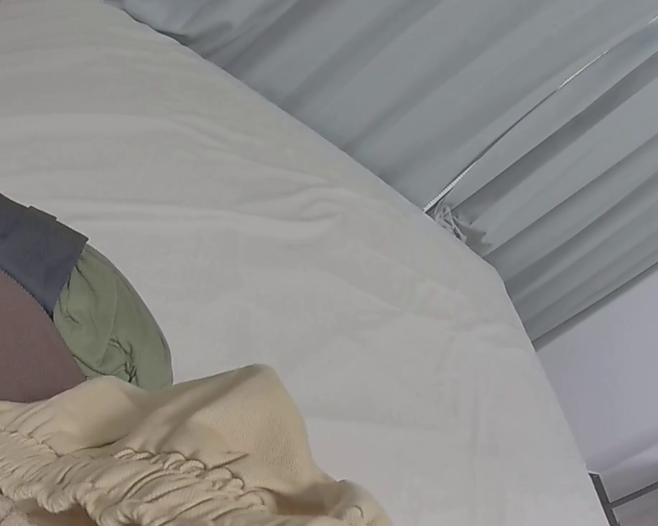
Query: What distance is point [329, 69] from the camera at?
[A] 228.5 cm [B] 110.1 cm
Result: B
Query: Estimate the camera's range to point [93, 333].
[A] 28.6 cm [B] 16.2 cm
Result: A
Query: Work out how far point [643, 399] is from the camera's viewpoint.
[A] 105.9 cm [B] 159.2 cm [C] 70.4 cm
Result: B
